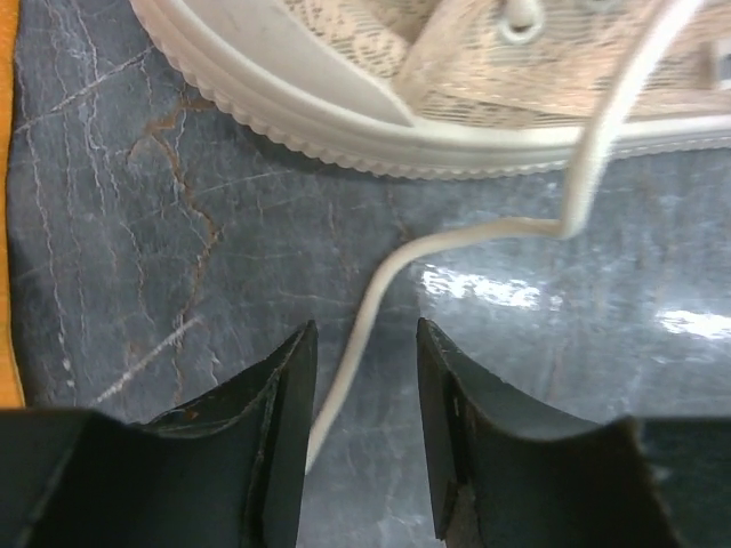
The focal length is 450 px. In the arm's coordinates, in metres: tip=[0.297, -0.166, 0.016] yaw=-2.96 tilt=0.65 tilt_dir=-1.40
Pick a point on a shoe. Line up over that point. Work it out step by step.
Shoe: at (450, 88)
Going straight down, the gripper lands at: (367, 324)
Gap right in the image ≈ 0.019 m
Gap up in the image ≈ 0.069 m
Image right, in the arm's axes = (cos(yaw), sin(yaw)) = (cos(-2.96), sin(-2.96)) = (-0.984, -0.181)
Image up, in the arm's axes = (-sin(yaw), cos(yaw)) = (0.181, -0.984)
Move = gap right × image right + gap up × image up = 0.019 × (-0.984, -0.181) + 0.069 × (0.181, -0.984) = (-0.006, -0.071) m
New position = tip + move = (0.297, -0.166) + (-0.006, -0.071) = (0.291, -0.237) m
Length of the move = √((-0.006)² + (-0.071)²) = 0.071 m
Lined up before the move (within 0.02 m)? 0.071 ≥ 0.02, so no
